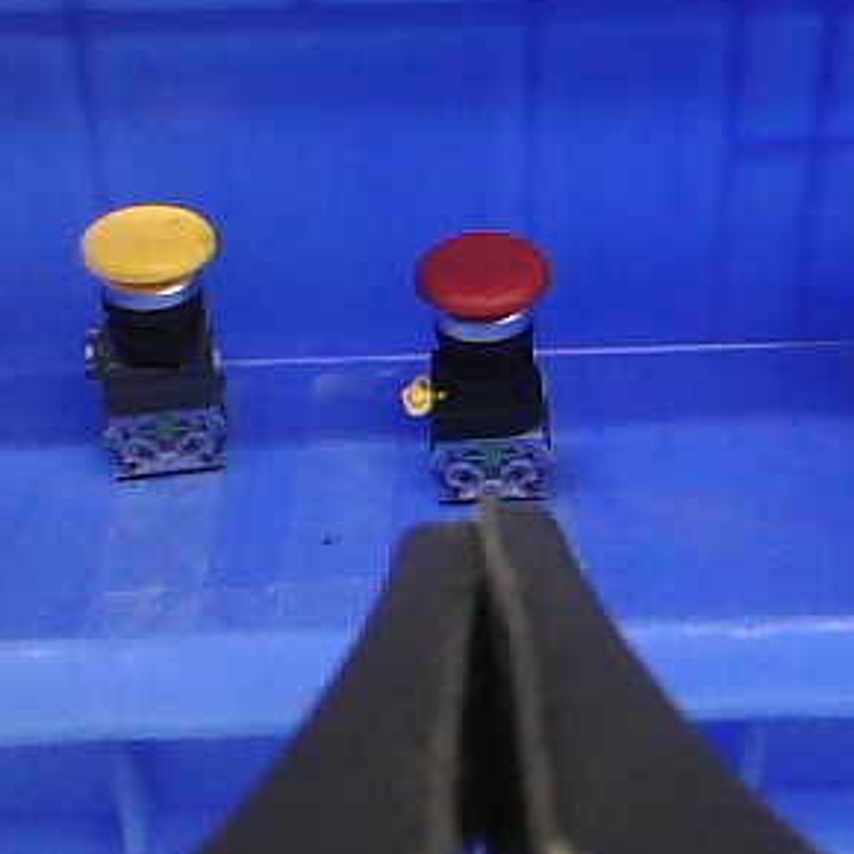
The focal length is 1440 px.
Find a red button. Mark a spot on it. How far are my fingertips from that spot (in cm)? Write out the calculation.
Where the fingertips would meet: pixel (482, 623), depth ~ 11.7 cm
Red button: pixel (478, 275), depth ~ 38.9 cm
Ahead = object depth - fingertip depth = 38.9 - 11.7 = 27.2 cm
Right of the fingertips ~ 0.1 cm
Down from the fingertips ~ -2.0 cm
Straight-line distance = sqrt(ahead**2 + right**2 + down**2) = sqrt(27.2**2 + 0.1**2 + (-2.0)**2) = 27.3 cm
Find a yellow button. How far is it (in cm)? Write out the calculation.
Pixel: (151, 245)
Edges: (83, 245), (216, 245)
Size in the image = 216 - 83 = 133 px
True size ~ 3.6 cm
Depth = focal length * true size / size in the image = 1440 * 3.6 / 133 = 39.0 cm
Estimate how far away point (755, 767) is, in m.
0.175
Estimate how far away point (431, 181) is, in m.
0.449
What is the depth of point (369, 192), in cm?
45.0
